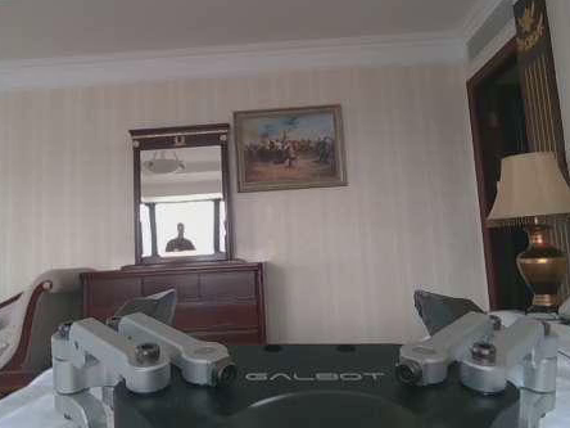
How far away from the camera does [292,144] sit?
3.705 m

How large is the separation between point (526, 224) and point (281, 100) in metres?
1.985

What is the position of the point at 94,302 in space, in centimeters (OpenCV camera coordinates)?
(-120.1, 55.7, 316.3)

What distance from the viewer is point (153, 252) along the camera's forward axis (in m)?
3.618

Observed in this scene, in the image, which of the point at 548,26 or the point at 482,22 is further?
the point at 482,22

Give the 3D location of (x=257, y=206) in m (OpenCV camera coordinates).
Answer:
(-0.203, -0.060, 3.680)

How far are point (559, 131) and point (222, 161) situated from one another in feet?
7.090

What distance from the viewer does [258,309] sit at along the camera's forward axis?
124.32 inches

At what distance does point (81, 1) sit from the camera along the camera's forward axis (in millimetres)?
2914

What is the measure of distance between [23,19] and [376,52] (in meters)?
2.453

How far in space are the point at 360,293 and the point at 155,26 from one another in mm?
2333

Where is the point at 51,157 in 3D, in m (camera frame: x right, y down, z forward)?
(-1.760, -0.427, 3.720)

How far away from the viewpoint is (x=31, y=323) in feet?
9.513

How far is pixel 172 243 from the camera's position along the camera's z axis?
11.903 ft

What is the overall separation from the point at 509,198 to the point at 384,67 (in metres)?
1.767

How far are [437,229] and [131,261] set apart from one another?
222.3 centimetres

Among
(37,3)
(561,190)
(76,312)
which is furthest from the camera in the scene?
(76,312)

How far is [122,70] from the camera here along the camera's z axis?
3.756 meters

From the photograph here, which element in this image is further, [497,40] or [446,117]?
[446,117]

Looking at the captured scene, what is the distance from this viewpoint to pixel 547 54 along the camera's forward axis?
8.313ft

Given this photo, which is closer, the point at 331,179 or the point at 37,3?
the point at 37,3

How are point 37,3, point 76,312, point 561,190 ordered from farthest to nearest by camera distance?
point 76,312, point 37,3, point 561,190

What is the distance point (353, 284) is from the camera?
3.632 metres
